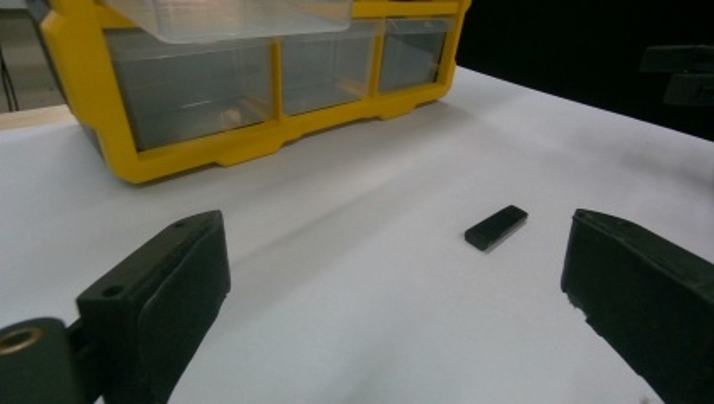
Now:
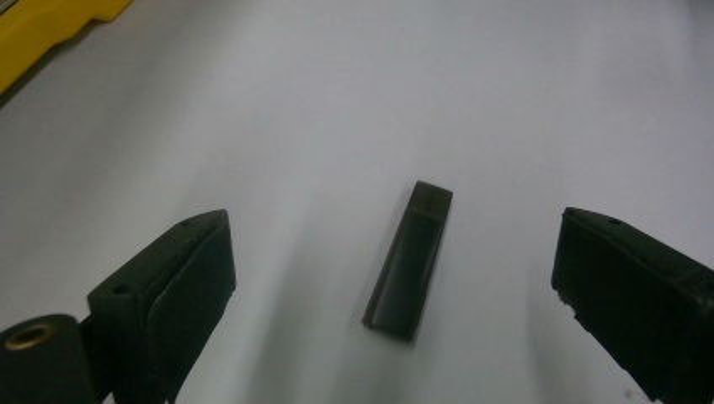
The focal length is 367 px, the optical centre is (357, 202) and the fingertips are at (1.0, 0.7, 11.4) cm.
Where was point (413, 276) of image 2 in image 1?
[495, 228]
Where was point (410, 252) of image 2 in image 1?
[496, 222]
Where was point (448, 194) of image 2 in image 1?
[525, 213]
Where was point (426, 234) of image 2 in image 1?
[508, 219]
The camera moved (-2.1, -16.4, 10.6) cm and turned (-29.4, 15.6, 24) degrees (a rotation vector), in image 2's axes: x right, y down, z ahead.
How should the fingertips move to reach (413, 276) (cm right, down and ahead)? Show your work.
Match in image 1: (495, 228)
Lens distortion: small
With the camera's turn undone = (495, 228) rotated by (29.4, -15.6, -24) degrees = (357, -7)
Shift in y = -7 - 276 = -283 px
Pixels from centre = -7 - 202 = -209 px
Depth = (focal length × move down - pixels from centre × move ahead) / shift = (367 × (-16.4) - (-209) × 10.6) / (-283) = (-6018.8 - (-2215.4)) / (-283) = -3803.4 / (-283) = 13.4 cm
Right of the camera = (x - centre x) × depth / focal length = (413 - 357) × 13.4 / 367 = 2.0 cm
Down from the camera = (y - centre y) × depth / focal length = (276 - 202) × 13.4 / 367 = 2.7 cm
Offset = (right, down, depth) - fingertips = (2.0, 2.7, 13.4) - (1.0, 0.7, 11.4) = (1.0, 2.0, 2.0) cm
If I closed now, would that point be between the fingertips? no
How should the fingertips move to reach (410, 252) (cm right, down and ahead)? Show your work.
Match in image 1: (496, 222)
Lens distortion: small
With the camera's turn undone = (496, 222) rotated by (29.4, -15.6, -24) degrees = (356, -14)
Shift in y = -14 - 252 = -266 px
Pixels from centre = -14 - 202 = -216 px
Depth = (focal length × move down - pixels from centre × move ahead) / shift = (367 × (-16.4) - (-216) × 10.6) / (-266) = (-6018.8 - (-2289.6)) / (-266) = -3729.2 / (-266) = 14.0 cm
Right of the camera = (x - centre x) × depth / focal length = (410 - 357) × 14.0 / 367 = 2.0 cm
Down from the camera = (y - centre y) × depth / focal length = (252 - 202) × 14.0 / 367 = 1.9 cm
Offset = (right, down, depth) - fingertips = (2.0, 1.9, 14.0) - (1.0, 0.7, 11.4) = (1.0, 1.2, 2.6) cm
If I closed now, would that point be between the fingertips? no
